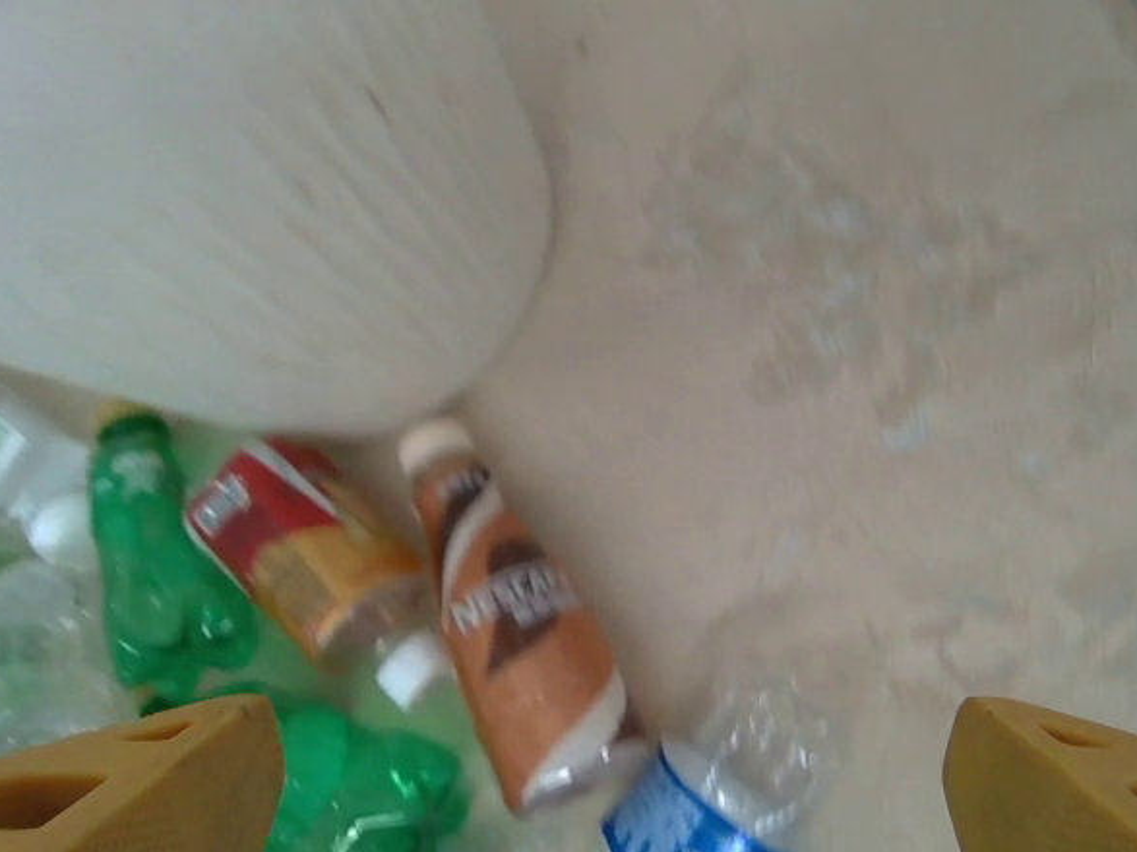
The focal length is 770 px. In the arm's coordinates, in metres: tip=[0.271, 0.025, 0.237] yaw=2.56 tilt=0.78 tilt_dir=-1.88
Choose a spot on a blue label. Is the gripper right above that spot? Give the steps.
Blue label: at (700, 823)
Spot straight below the gripper: (760, 698)
Error right in the picture ≈ -0.018 m
Error up in the picture ≈ -0.040 m
Picture right, in the arm's axes = (cos(yaw), sin(yaw)) = (cos(2.56), sin(2.56)) = (-0.836, 0.549)
Picture up, in the arm's axes = (-sin(yaw), cos(yaw)) = (-0.549, -0.836)
Move = error right × picture right + error up × picture up = -0.018 × (-0.836, 0.549) + (-0.040) × (-0.549, -0.836) = (0.037, 0.024) m
New position = tip + move = (0.271, 0.025) + (0.037, 0.024) = (0.308, 0.049) m
Distance to move = √(0.037² + 0.024²) = 0.044 m
Lined up (within 0.02 m)? 0.044 ≥ 0.02, so no
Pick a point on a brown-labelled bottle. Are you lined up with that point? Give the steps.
Brown-labelled bottle: at (506, 639)
Spot straight below the gripper: (760, 698)
Error right in the picture ≈ -0.083 m
Error up in the picture ≈ 0.021 m
Picture right, in the arm's axes = (cos(yaw), sin(yaw)) = (cos(2.56), sin(2.56)) = (-0.836, 0.549)
Picture up, in the arm's axes = (-sin(yaw), cos(yaw)) = (-0.549, -0.836)
Move = error right × picture right + error up × picture up = -0.083 × (-0.836, 0.549) + 0.021 × (-0.549, -0.836) = (0.058, -0.063) m
New position = tip + move = (0.271, 0.025) + (0.058, -0.063) = (0.329, -0.038) m
Distance to move = √(0.058² + (-0.063)²) = 0.086 m
Lined up (within 0.02 m)? 0.086 ≥ 0.02, so no
